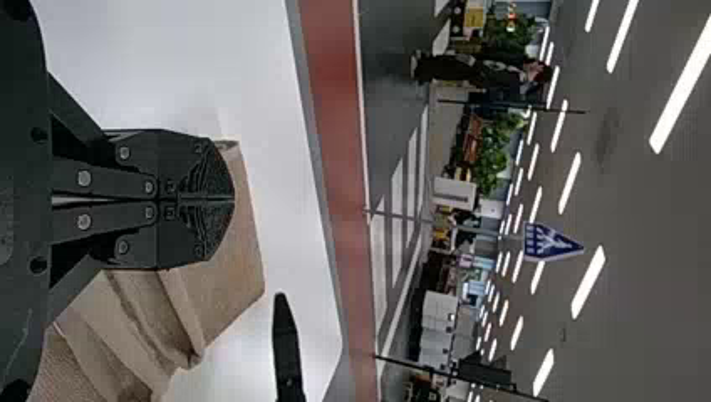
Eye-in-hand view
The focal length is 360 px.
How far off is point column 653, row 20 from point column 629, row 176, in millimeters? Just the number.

1854

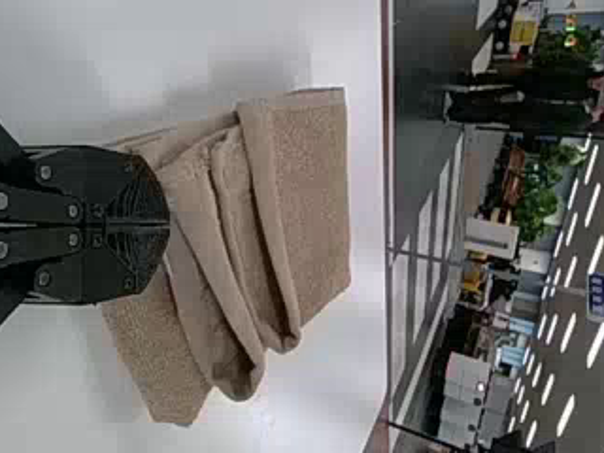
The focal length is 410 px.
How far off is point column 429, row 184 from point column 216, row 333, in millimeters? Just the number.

4705

